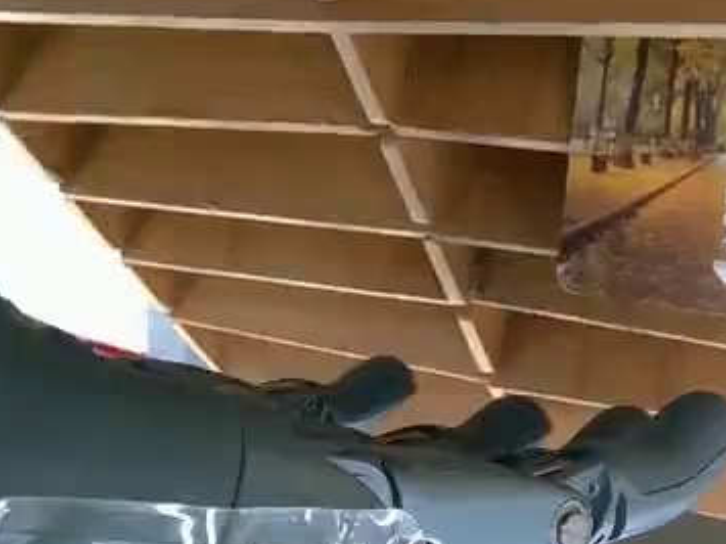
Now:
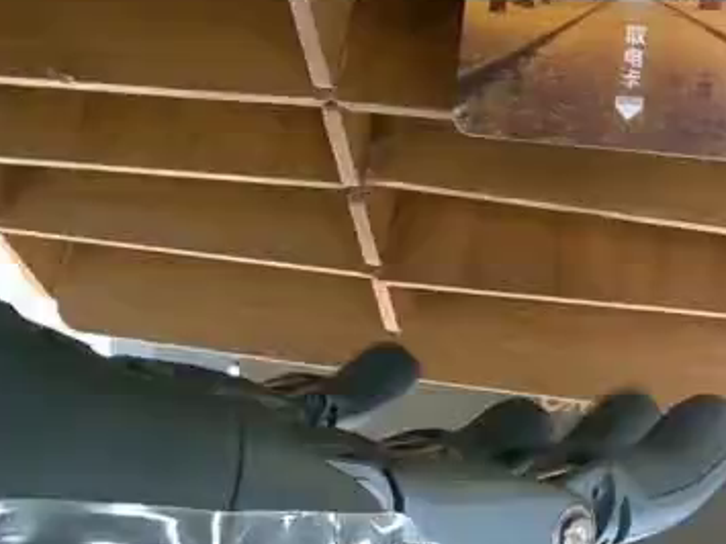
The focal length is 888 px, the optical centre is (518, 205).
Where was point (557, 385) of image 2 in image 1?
hidden
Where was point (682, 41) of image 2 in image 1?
out of view
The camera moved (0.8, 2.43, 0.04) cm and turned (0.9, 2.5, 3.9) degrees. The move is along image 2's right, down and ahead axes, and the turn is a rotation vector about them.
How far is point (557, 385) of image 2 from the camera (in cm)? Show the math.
Same point in image 1: hidden, so can't triangulate
Depth ≈ 22.2 cm
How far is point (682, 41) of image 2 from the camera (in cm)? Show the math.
Same point in image 1: out of view, so can't triangulate
Depth ≈ 13.1 cm
